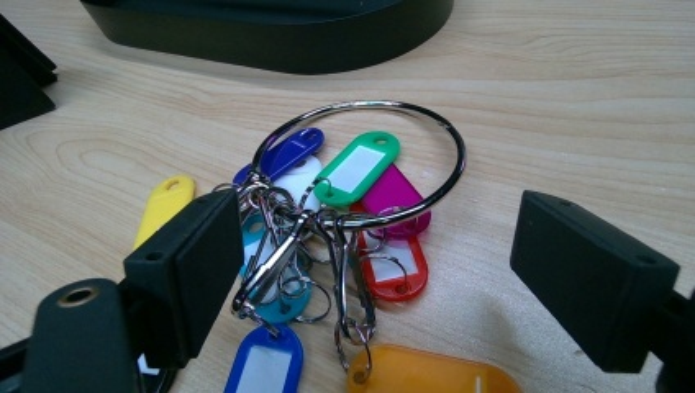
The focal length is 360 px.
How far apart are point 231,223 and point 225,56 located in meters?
0.17

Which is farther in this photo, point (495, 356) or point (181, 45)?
point (181, 45)

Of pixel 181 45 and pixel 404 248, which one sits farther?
pixel 181 45

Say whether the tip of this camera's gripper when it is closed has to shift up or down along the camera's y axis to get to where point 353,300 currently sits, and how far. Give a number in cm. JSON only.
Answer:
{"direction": "down", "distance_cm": 2.8}

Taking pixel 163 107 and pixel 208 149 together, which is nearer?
pixel 208 149

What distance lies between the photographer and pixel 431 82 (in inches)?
7.23

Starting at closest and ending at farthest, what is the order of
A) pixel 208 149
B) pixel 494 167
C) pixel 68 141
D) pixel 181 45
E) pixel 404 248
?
pixel 404 248, pixel 494 167, pixel 208 149, pixel 68 141, pixel 181 45

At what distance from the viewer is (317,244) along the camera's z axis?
134mm

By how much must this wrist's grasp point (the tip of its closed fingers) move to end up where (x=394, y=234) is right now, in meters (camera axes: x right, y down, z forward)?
(0.008, 0.007, 0.013)

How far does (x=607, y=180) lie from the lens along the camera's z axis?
13.3 cm

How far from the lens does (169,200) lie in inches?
6.11

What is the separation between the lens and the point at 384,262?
0.12m

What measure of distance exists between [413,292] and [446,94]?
0.11 meters

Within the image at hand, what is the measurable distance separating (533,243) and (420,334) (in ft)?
0.15

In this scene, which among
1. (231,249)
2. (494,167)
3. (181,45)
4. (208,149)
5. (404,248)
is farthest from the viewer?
(181,45)

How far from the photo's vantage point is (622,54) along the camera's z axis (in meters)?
0.17

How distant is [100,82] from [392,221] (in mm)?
232

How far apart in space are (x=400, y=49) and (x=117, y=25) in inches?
7.84

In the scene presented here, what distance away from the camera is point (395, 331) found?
112 millimetres

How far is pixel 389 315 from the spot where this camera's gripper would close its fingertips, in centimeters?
3.2

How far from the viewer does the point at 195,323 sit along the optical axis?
6.7 centimetres

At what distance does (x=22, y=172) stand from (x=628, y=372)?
0.26m

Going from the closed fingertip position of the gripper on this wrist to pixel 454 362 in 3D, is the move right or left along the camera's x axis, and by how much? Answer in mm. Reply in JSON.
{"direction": "right", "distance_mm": 22}

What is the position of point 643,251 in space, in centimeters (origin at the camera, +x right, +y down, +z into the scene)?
(5.2, 1.0, 6.2)

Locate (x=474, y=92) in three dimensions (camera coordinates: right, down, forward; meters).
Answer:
(0.063, -0.051, 0.174)

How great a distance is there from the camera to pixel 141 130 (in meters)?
0.20

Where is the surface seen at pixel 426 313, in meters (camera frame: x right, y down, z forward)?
(0.026, 0.038, 0.114)
